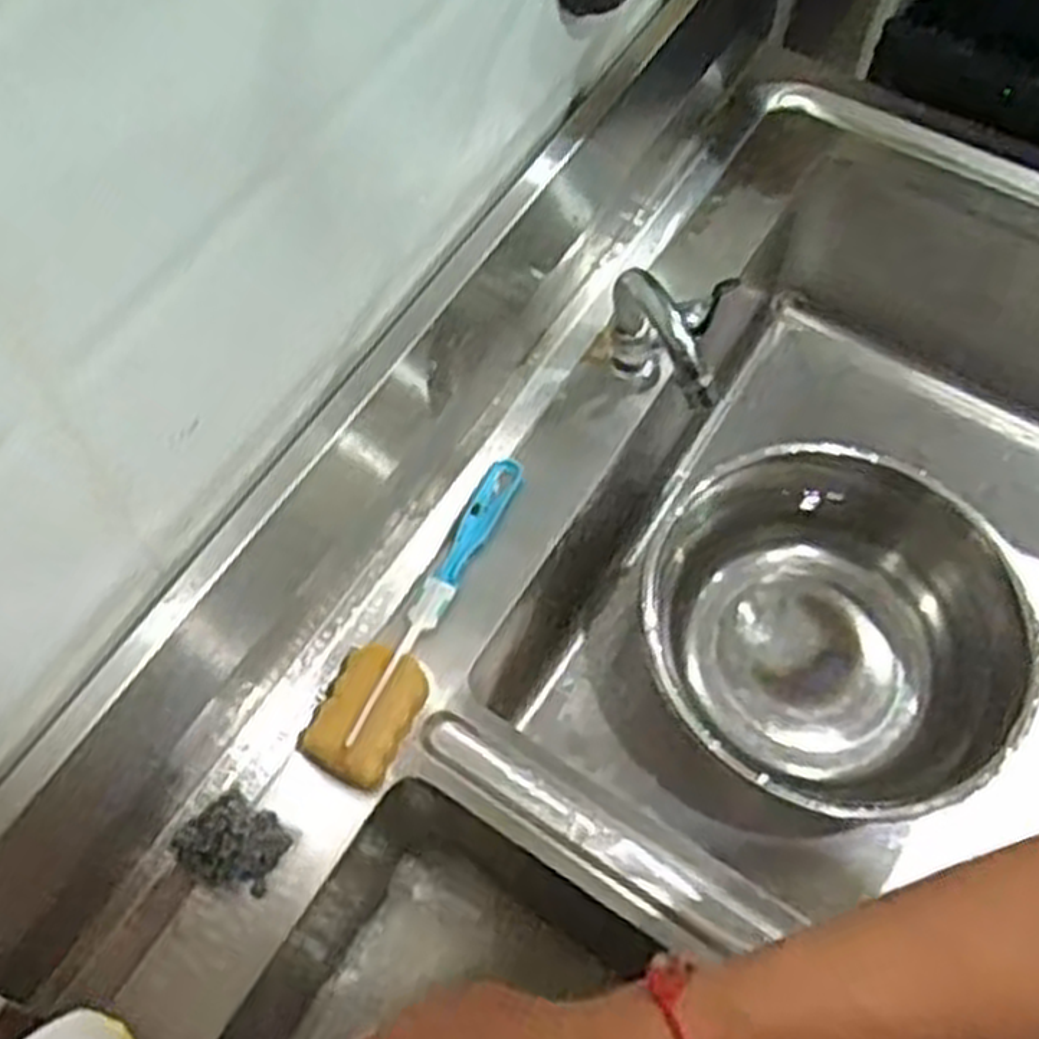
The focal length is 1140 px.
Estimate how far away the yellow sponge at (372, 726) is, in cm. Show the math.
Opposite edges: (410, 655), (340, 783)
Real size: about 8.2 cm
Size in pixels = sqrt((410 - 340)^2 + (783 - 655)^2) = 146 px
Distance = focal length * real size / size in pixels = 1140 * 8.2 / 146 = 64.0 cm
